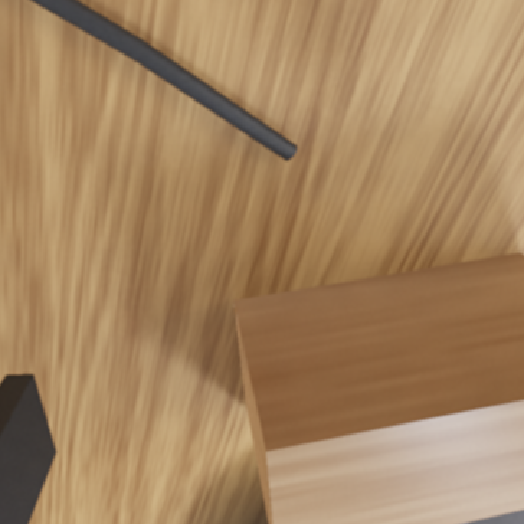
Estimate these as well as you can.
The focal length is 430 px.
Give the end-effector-frame move to the spot at pixel (340, 6), all three parts. Measure in mm. Leave out the unit. Count right and up and forward as positive.
(11, 70, 41)
Quick one: lateral offset from the jaws to the block (mm)? Leave out the unit. Positive means right.
26
I need the approach-axis distance from the fingertips to the block. Measure in mm. Leave out the unit.
8
